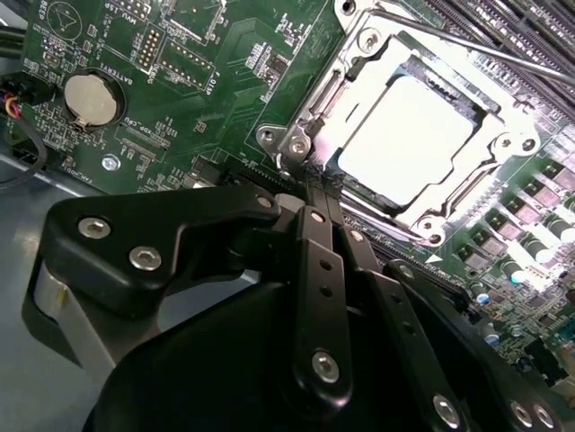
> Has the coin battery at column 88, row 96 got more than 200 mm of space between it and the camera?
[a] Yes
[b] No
[b] No
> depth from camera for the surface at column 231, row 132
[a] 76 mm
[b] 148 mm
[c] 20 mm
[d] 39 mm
[b] 148 mm
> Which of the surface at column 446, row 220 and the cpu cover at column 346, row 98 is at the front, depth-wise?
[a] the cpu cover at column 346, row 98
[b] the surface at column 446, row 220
[a] the cpu cover at column 346, row 98
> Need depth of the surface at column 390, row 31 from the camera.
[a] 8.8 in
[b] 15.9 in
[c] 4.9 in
[c] 4.9 in
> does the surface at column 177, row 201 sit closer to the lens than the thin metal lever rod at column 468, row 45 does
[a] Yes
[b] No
[a] Yes
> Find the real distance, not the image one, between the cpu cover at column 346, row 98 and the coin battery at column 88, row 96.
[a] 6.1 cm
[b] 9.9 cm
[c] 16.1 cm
[b] 9.9 cm
